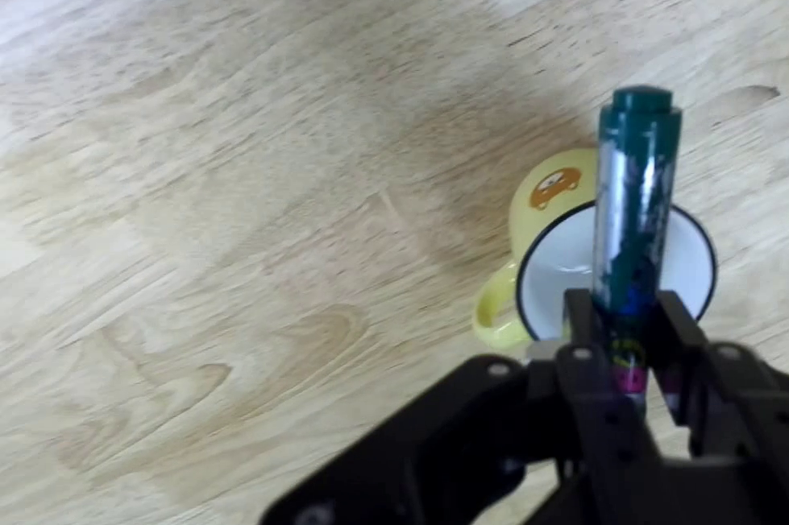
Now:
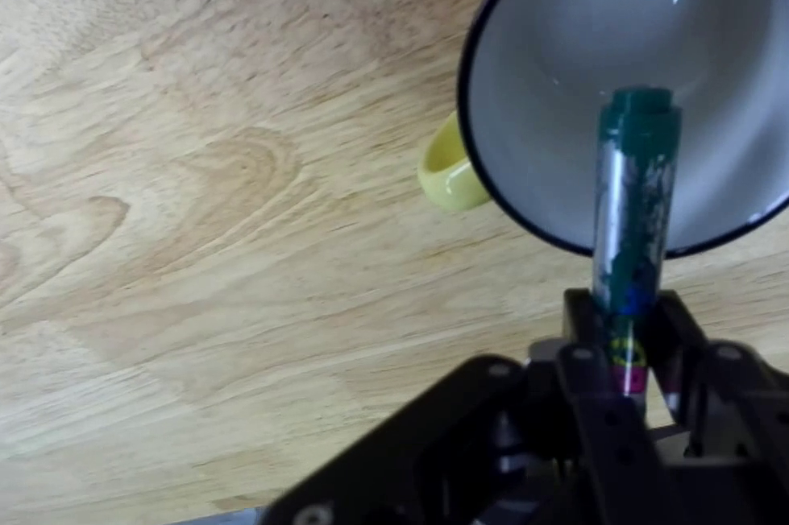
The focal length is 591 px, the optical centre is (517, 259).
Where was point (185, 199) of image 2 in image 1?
[276, 359]
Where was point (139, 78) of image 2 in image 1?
[260, 280]
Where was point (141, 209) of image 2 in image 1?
[240, 370]
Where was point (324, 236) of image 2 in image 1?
[378, 375]
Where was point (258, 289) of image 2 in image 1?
[321, 422]
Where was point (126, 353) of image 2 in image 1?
[197, 493]
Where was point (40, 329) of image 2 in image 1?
[126, 481]
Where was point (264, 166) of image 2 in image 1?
[341, 329]
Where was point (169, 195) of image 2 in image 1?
[265, 357]
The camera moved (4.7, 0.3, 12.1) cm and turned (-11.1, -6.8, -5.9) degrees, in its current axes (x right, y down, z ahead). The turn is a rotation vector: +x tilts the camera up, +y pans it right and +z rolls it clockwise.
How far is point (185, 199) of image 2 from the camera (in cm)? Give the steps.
In image 1: (276, 359)
Lens distortion: small
Without the rotation = (276, 359) rotated by (11.1, 6.8, 5.9) degrees = (354, 222)
Disparity in x = 354 - 185 = 169 px
Pixels from centre = 354 - 517 = -163 px
Depth = (focal length * move right - pixels from centre * move ahead) / disparity = (591 * 4.7 - (-163) * 12.1) / 169 = (2777.7 - (-1972.3)) / 169 = 4750 / 169 = 28.1 cm
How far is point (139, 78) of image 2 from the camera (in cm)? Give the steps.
In image 1: (260, 280)
Lens distortion: small
Without the rotation = (260, 280) rotated by (11.1, 6.8, 5.9) degrees = (341, 144)
Disparity in x = 341 - 139 = 202 px
Pixels from centre = 341 - 517 = -176 px
Depth = (focal length * move right - pixels from centre * move ahead) / disparity = (591 * 4.7 - (-176) * 12.1) / 202 = (2777.7 - (-2129.6)) / 202 = 4907.3 / 202 = 24.3 cm
